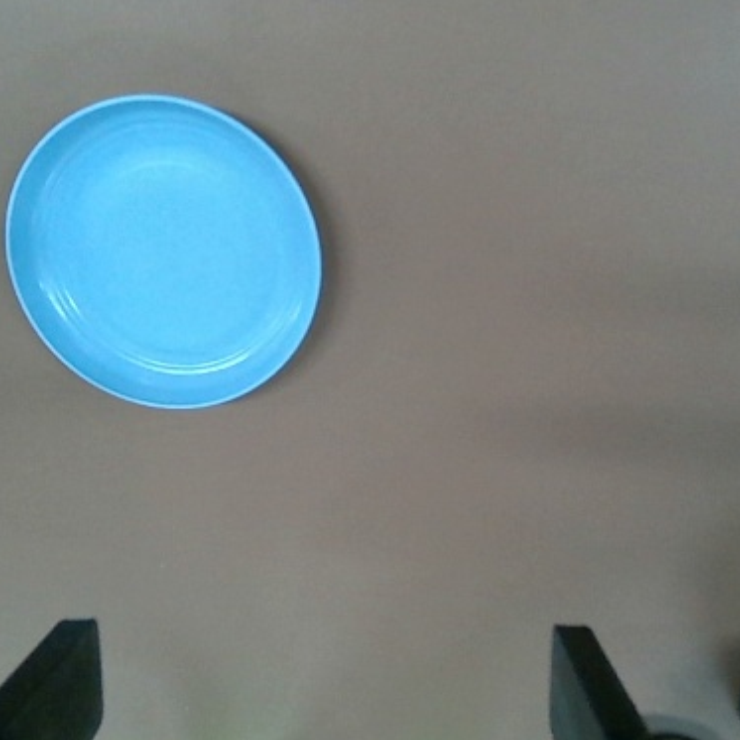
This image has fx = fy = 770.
How much reach is still needed along the approach axis to get level with the blue plate seen at x=161, y=233 in inches? -> 13.4
Move the jaws to point at the blue plate seen at x=161, y=233: how far each way in inches? Use signs: + is right and down. -> -5.0, -4.1
